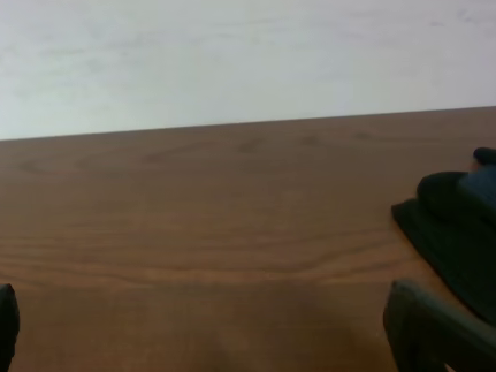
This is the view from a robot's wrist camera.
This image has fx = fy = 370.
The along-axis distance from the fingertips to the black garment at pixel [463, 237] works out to 19.5 centimetres.
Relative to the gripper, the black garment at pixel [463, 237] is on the right.
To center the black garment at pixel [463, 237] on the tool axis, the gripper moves 22.4 centimetres right and 10.7 centimetres down.
